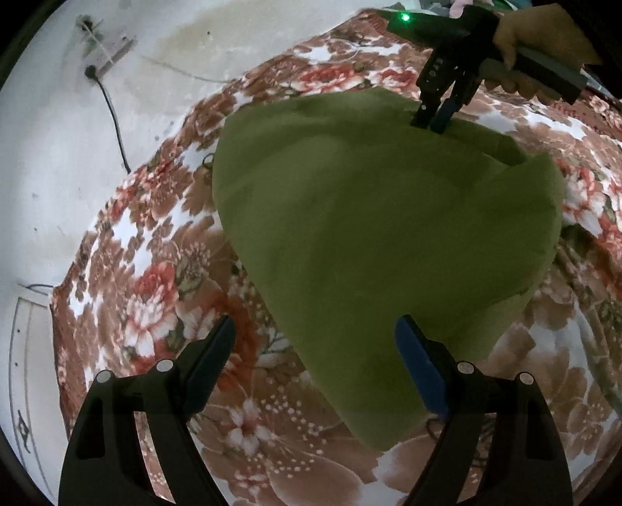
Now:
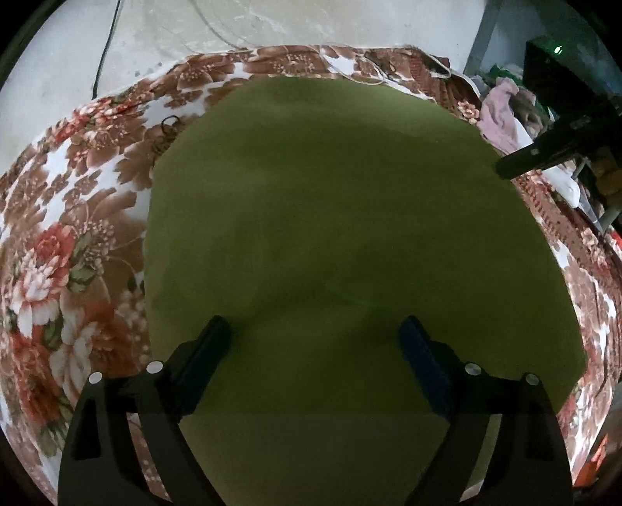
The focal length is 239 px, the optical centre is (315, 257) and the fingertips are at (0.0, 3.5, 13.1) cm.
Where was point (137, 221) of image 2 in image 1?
[221, 231]
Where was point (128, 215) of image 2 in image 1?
[212, 230]
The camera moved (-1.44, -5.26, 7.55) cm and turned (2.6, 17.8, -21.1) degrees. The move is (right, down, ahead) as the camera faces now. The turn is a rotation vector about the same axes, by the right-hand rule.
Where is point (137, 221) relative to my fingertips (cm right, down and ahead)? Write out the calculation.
Same point in image 1: (221, 231)
Lens distortion: too large to triangulate
Depth by eye ≈ 22.0 cm
Right of the camera ≈ -20.8 cm
Down from the camera ≈ -4.2 cm
Offset = (right, down, depth) − fingertips = (-20.8, -4.2, 22.0) − (0.0, 3.5, 13.1) = (-20.8, -7.7, 8.9) cm
Between the fingers? no
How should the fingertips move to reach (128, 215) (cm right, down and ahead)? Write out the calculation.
Same point in image 1: (212, 230)
Lens distortion: too large to triangulate
Depth by eye ≈ 22.3 cm
Right of the camera ≈ -22.9 cm
Down from the camera ≈ -5.2 cm
Offset = (right, down, depth) − fingertips = (-22.9, -5.2, 22.3) − (0.0, 3.5, 13.1) = (-22.9, -8.7, 9.2) cm
Between the fingers? no
